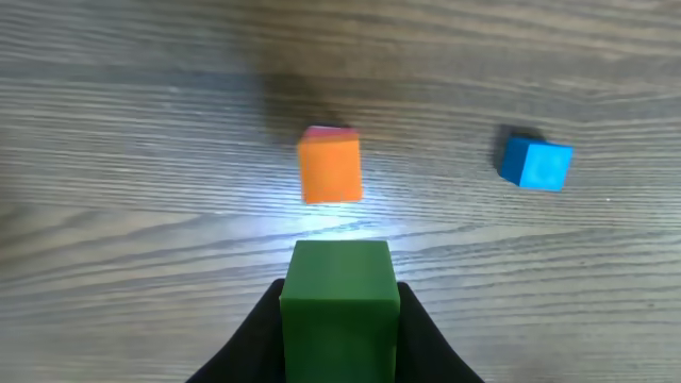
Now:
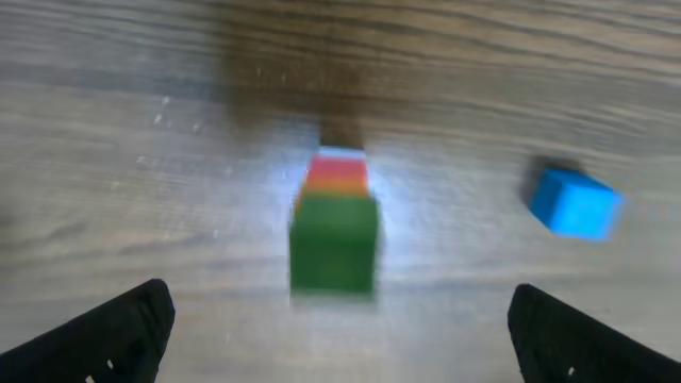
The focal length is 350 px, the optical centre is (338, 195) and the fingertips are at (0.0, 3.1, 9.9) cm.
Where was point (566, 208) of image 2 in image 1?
[533, 163]
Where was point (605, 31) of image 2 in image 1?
[543, 14]
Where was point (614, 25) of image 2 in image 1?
[550, 9]
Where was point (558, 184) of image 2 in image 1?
[522, 147]
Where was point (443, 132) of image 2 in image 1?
[417, 108]
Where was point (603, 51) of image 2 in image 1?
[544, 31]
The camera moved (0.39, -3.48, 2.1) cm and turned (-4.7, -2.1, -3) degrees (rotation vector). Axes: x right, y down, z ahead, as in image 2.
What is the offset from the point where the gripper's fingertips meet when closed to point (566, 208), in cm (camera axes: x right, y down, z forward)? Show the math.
Same point in image 1: (533, 163)
Lens distortion: small
Corrected for the turn = (533, 163) rotated by (4.7, 2.1, 3) degrees = (554, 144)
Shift in y = 144 - 208 = -64 px
Pixels from centre = 144 - 195 = -51 px
Depth = (focal length * move down - pixels from centre * move ahead) / shift = (350 * (-3.48) - (-51) * 2.1) / (-64) = (-1218 - (-107.1)) / (-64) = -1110.9 / (-64) = 17.4 cm
Right of the camera = (x - centre x) * depth / focal length = (566 - 338) * 17.4 / 350 = 11.3 cm
Down from the camera = (y - centre y) * depth / focal length = (208 - 195) * 17.4 / 350 = 0.6 cm
Offset = (right, down, depth) - fingertips = (11.3, 0.6, 17.4) - (0.0, 3.1, 9.9) = (11.3, -2.5, 7.5) cm
Between the fingers? no
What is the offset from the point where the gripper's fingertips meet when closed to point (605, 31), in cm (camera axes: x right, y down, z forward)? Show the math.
Same point in image 1: (543, 14)
Lens distortion: small
Corrected for the turn = (543, 14) rotated by (4.7, 2.1, 3) degrees = (582, -17)
Shift in y = -17 - 31 = -48 px
Pixels from centre = -17 - 195 = -212 px
Depth = (focal length * move down - pixels from centre * move ahead) / shift = (350 * (-3.48) - (-212) * 2.1) / (-48) = (-1218 - (-445.2)) / (-48) = -772.8 / (-48) = 16.1 cm
Right of the camera = (x - centre x) * depth / focal length = (605 - 338) * 16.1 / 350 = 12.3 cm
Down from the camera = (y - centre y) * depth / focal length = (31 - 195) * 16.1 / 350 = -7.5 cm
Offset = (right, down, depth) - fingertips = (12.3, -7.5, 16.1) - (0.0, 3.1, 9.9) = (12.3, -10.6, 6.2) cm
Between the fingers? no
